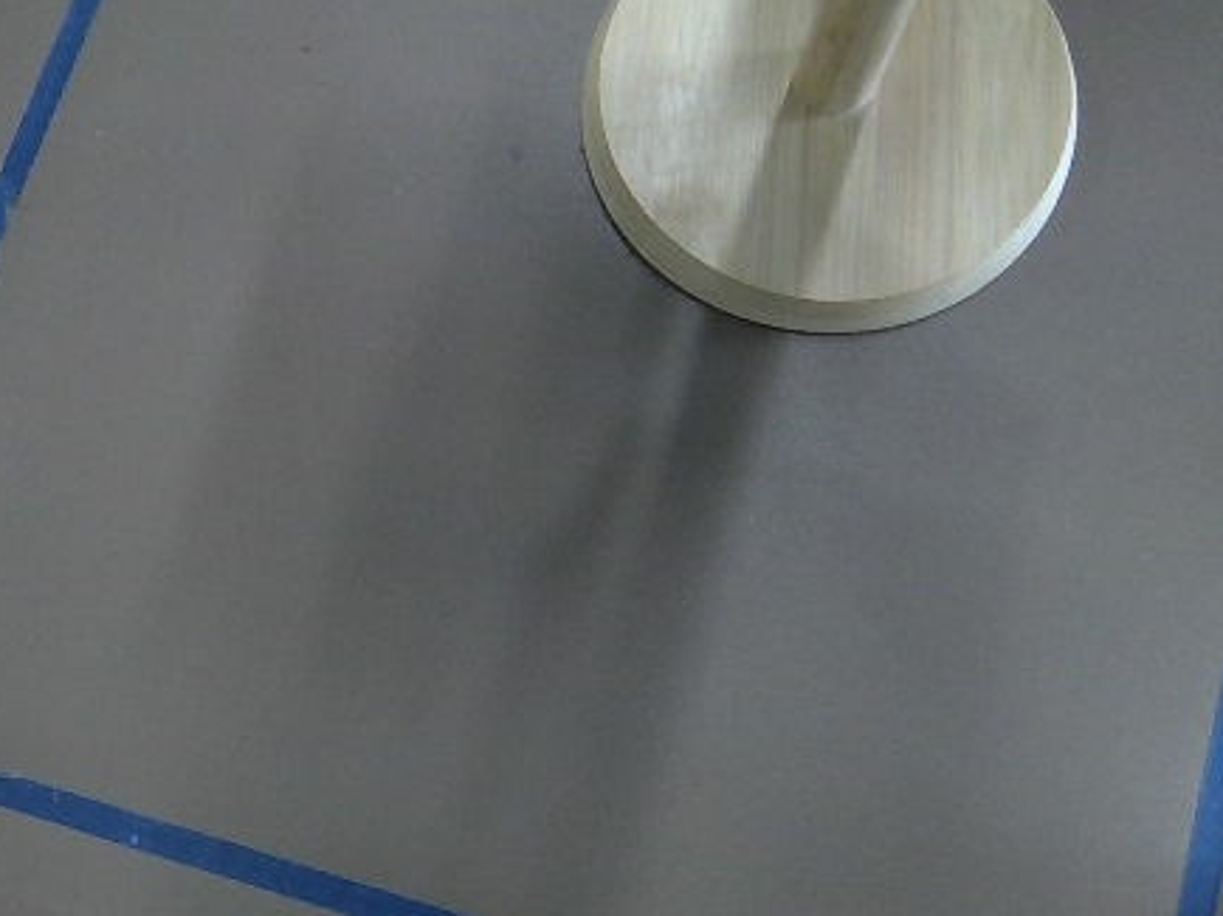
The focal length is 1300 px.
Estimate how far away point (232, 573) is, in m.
0.390
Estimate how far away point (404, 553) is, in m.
0.389
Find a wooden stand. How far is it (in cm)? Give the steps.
Position in the image: (829, 131)
Opposite edges: (584, 139), (1075, 139)
Apparent size = 1075 - 584 = 491 px
Actual size ≈ 14.8 cm
Depth = focal length * actual size / apparent size = 1300 * 14.8 / 491 = 39.2 cm
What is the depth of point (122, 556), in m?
0.393
